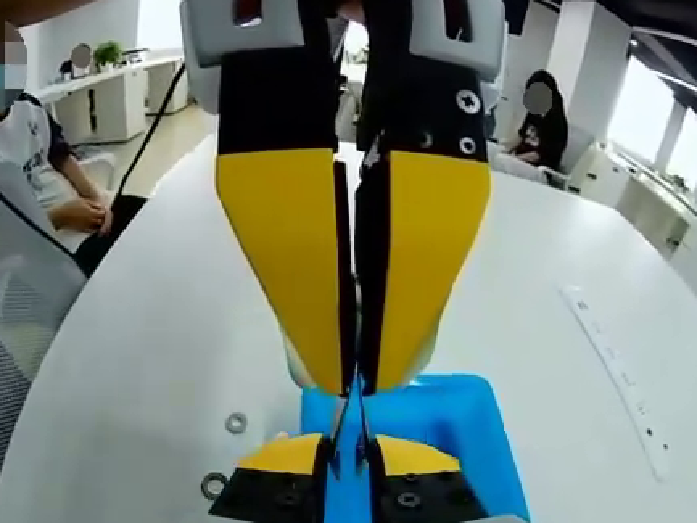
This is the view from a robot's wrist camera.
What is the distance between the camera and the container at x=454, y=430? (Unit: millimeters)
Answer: approximately 214 mm
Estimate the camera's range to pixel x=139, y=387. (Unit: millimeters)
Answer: approximately 207 mm
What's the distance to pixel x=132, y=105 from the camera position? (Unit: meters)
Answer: approximately 2.58 m
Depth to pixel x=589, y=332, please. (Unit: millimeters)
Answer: approximately 337 mm
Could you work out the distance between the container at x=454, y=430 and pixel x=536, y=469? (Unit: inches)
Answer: approximately 3 in
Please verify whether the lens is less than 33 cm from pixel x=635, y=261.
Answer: no
